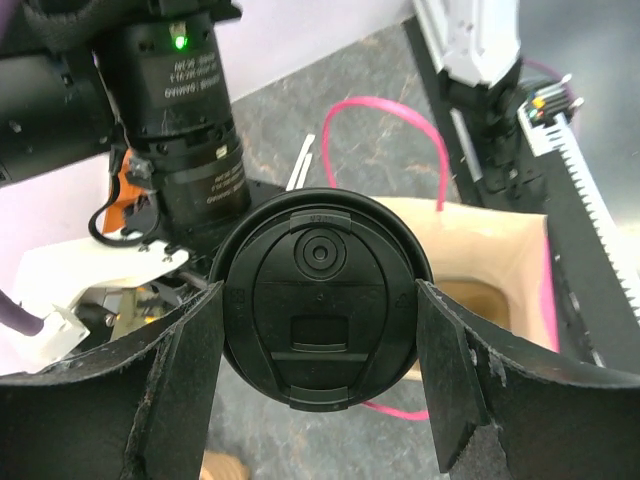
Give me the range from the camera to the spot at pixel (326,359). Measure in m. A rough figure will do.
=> 0.14
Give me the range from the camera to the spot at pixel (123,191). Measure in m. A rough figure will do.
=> 0.80
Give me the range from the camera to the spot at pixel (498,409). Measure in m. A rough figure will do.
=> 0.08
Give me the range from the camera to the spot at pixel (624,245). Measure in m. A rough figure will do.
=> 0.45
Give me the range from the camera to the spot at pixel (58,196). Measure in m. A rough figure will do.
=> 0.78
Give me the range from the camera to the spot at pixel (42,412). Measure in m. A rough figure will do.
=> 0.05
